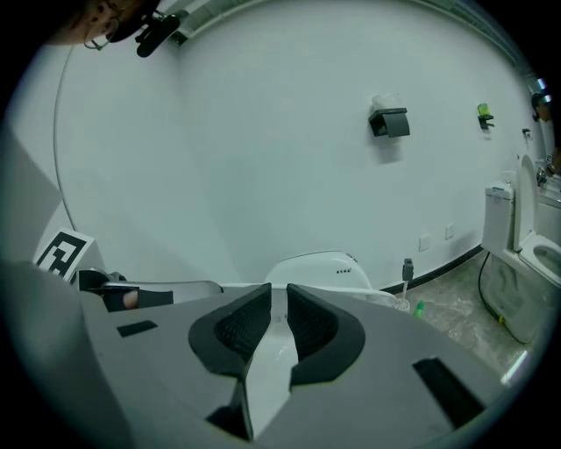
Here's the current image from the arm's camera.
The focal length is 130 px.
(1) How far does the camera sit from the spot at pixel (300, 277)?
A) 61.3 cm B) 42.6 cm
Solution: B
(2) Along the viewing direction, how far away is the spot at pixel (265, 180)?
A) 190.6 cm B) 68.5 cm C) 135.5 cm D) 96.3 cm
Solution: B
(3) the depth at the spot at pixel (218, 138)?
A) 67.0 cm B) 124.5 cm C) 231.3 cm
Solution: A
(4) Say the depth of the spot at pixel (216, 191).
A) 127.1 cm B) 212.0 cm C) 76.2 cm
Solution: C
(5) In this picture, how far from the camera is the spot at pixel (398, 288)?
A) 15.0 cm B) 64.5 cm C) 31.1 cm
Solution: B
